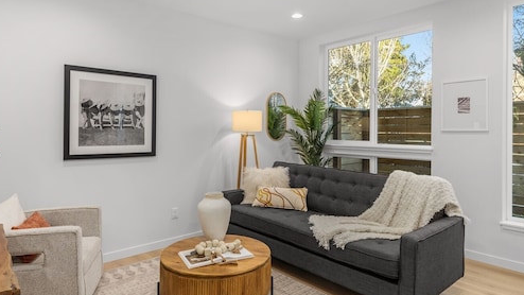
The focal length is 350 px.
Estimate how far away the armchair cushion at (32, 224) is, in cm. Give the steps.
Opposite edges: (32, 213), (32, 262)
True size: about 34.0 cm
Size in pixels = 262 - 213 = 49 px
Depth = focal length * true size / size in pixels = 350 * 34.0 / 49 = 242.9 cm
